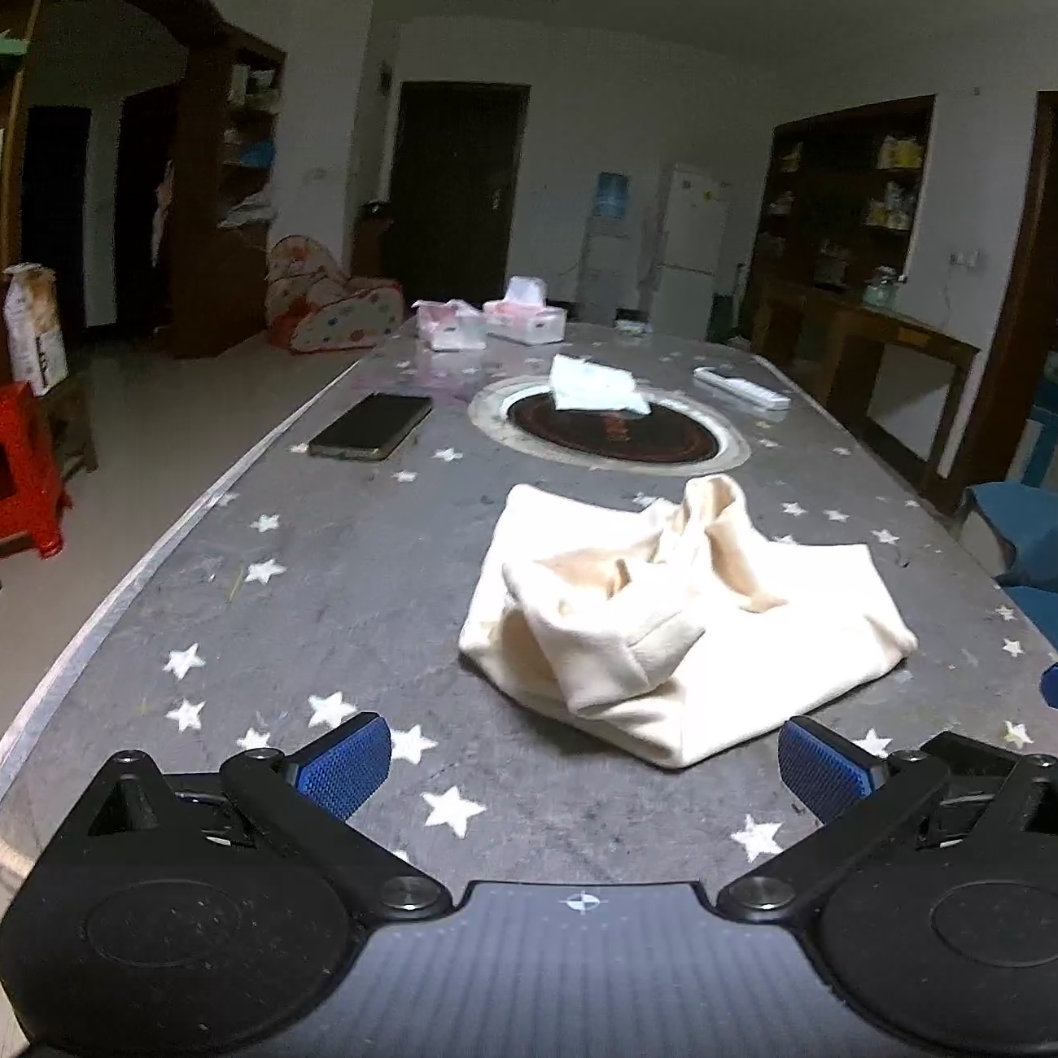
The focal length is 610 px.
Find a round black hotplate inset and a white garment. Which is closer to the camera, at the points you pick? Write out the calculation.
Round black hotplate inset: at (665, 435), depth ≈ 66.2 cm
White garment: at (674, 633), depth ≈ 24.1 cm
Comparison: 24.1 < 66.2
Closer: white garment
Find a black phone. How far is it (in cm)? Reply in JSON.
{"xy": [380, 420], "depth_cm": 55.6}
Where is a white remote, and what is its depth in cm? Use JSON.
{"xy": [765, 398], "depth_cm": 81.0}
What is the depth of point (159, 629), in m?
0.283
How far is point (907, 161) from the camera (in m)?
2.407
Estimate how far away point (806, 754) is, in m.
0.126
